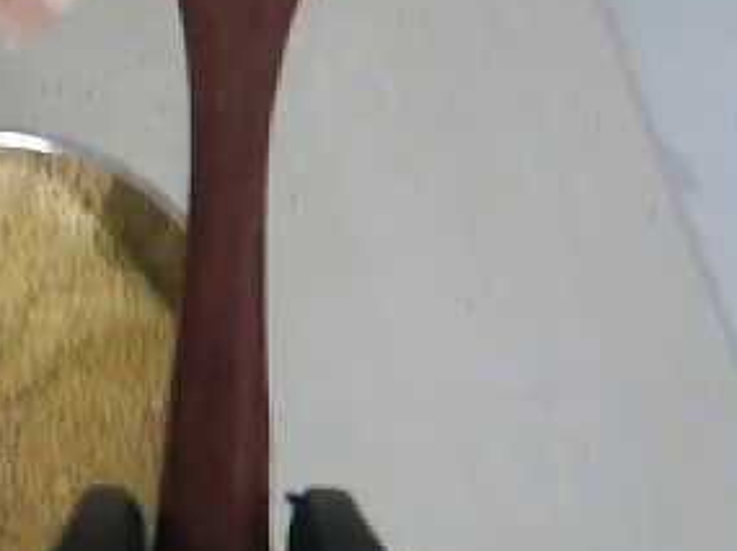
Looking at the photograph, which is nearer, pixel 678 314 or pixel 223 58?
pixel 223 58

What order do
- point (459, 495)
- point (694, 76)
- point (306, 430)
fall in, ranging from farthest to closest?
1. point (694, 76)
2. point (459, 495)
3. point (306, 430)

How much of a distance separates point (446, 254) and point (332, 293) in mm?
50

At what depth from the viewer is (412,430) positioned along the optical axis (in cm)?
41.1

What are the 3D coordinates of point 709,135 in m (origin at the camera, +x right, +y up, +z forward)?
(0.123, 0.051, 0.483)

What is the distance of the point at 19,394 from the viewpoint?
285 millimetres

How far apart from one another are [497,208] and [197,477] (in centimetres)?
34.4

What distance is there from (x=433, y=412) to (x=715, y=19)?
0.562 feet

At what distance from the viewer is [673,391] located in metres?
0.495

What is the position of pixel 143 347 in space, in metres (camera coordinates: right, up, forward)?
(-0.053, -0.017, 0.299)

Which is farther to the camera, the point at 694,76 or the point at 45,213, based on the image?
the point at 694,76

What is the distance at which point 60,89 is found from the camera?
336 mm

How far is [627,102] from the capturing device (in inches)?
19.29

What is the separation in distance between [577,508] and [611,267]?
88 mm

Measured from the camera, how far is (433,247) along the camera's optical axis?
0.422m

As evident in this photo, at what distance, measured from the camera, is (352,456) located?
395 mm

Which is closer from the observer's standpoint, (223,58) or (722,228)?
(223,58)

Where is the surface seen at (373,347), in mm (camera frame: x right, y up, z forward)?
(1, -23, 403)

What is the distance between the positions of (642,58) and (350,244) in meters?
0.155

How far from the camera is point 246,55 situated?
12.7 centimetres

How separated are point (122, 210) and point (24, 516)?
0.073 metres

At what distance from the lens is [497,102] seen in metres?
0.445

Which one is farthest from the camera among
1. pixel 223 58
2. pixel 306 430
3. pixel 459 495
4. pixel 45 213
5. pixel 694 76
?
pixel 694 76
